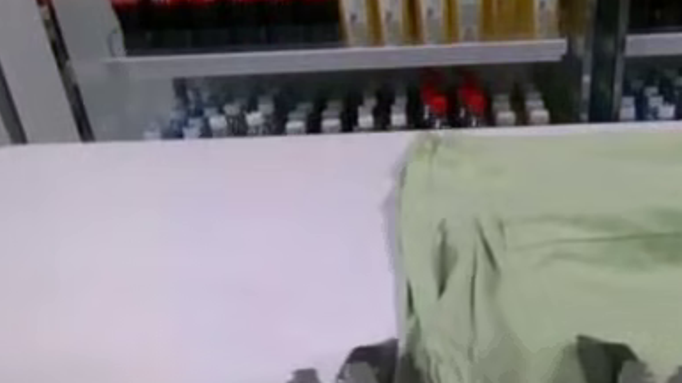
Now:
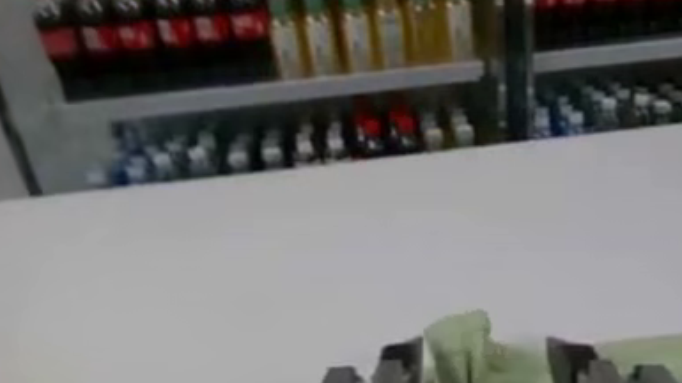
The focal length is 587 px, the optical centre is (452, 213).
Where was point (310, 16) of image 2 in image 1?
out of view
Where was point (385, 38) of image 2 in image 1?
[461, 6]
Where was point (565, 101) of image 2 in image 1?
[655, 92]
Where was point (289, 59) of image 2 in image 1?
[357, 24]
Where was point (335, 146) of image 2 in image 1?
[398, 122]
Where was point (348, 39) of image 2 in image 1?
[421, 6]
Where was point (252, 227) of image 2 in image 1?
[278, 202]
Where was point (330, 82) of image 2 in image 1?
[398, 52]
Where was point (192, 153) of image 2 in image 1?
[249, 118]
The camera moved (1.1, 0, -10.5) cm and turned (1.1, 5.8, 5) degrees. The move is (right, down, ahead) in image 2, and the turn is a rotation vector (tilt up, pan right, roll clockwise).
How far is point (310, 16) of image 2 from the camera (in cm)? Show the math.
In image 1: out of view, so can't triangulate
Estimated depth ≈ 116.7 cm
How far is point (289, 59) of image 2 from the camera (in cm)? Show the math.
In image 1: (357, 24)
Lens distortion: small
Corrected for the turn = (357, 24) rotated by (-1.1, -5.8, -5) degrees = (280, 44)
Disparity in y = 44 - 59 = -15 px
Pixels from centre = 44 - 213 = -169 px
Depth = (focal length × move down - pixels from centre × move ahead) / disparity = (587 × 0 - (-169) × (-10.5)) / (-15) = (0 - 1774.5) / (-15) = -1774.5 / (-15) = 118.3 cm
